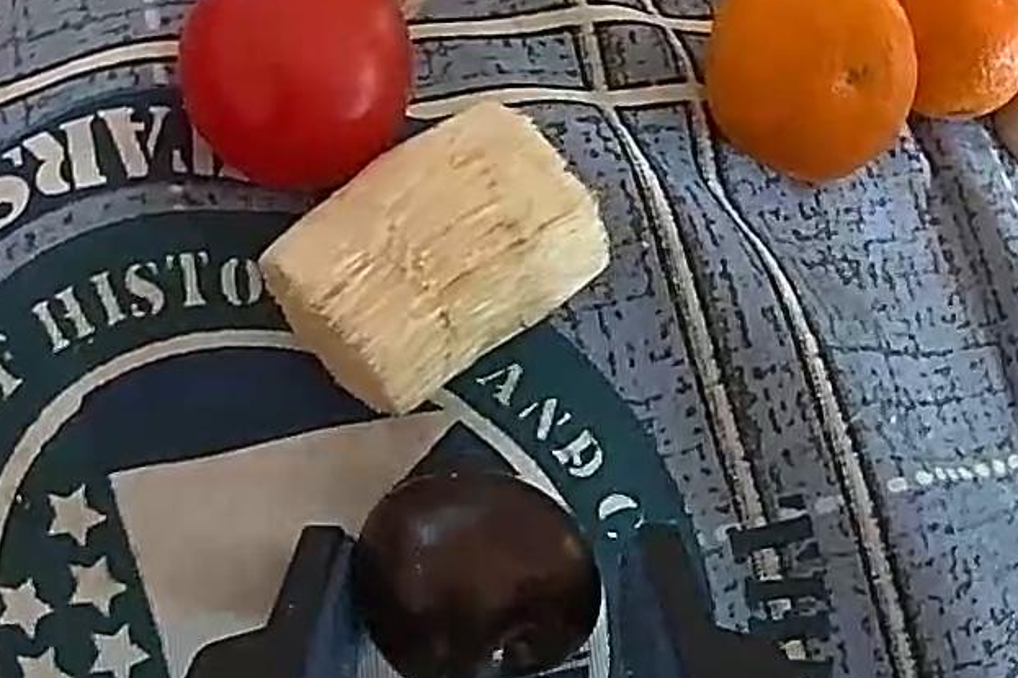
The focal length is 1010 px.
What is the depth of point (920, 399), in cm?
15.6
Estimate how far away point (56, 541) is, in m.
0.117
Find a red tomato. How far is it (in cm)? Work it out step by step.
Location: (296, 51)
Edges: (177, 69), (410, 69)
Span in the image = 410 - 177 = 233 px
Real span ≈ 3.1 cm
Depth = focal length · real span / span in the image = 1010 · 3.1 / 233 = 13.4 cm
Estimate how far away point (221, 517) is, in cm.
12.5
